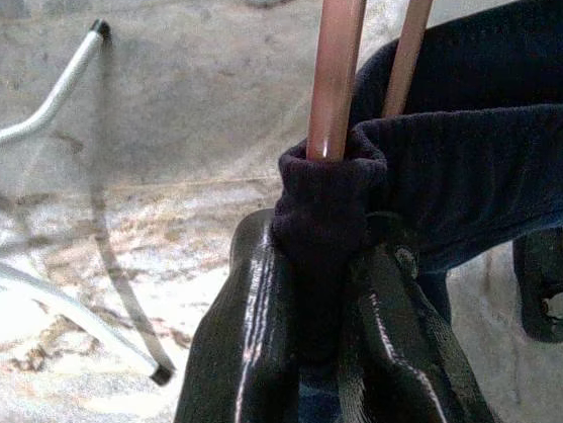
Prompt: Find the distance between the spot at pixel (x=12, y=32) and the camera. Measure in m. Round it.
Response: 0.75 m.

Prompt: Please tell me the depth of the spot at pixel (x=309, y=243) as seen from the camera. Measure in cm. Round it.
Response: It's about 7 cm away.

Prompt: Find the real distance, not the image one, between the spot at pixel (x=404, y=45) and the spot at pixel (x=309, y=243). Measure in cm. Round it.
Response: Around 6 cm.

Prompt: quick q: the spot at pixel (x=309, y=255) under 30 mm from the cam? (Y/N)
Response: N

